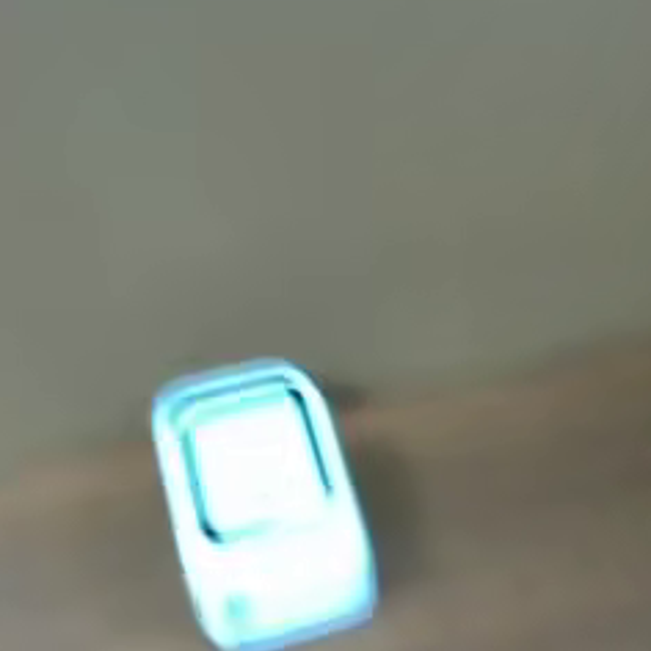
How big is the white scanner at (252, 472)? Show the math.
Actual size ~ 15.3 cm
Endpoints: (223, 368), (301, 641)
Size in pixels = sqrt((301 - 223)**2 + (641 - 368)**2) = 284 px
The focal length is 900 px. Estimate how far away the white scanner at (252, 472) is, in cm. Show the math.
Depth = focal length * actual size / size in pixels = 900 * 15.3 / 284 = 48.5 cm
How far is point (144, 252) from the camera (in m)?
0.485
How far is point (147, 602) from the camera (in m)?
0.501
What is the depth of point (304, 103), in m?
0.447
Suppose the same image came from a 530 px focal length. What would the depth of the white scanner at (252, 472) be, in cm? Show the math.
Depth = focal length * actual size / size in pixels = 530 * 15.3 / 284 = 28.6 cm
